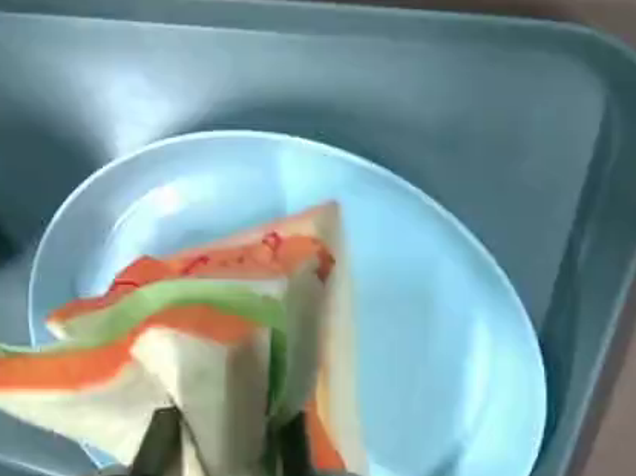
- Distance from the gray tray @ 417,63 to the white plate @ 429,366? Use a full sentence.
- The estimated distance from the gray tray @ 417,63 to the white plate @ 429,366 is 9.8cm.
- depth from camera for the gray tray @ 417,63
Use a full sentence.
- The camera sees the gray tray @ 417,63 at a depth of 17.0cm.
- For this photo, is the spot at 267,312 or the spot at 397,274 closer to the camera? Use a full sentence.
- Checking the spot at 267,312 against the spot at 397,274, the one with less depth is the spot at 267,312.
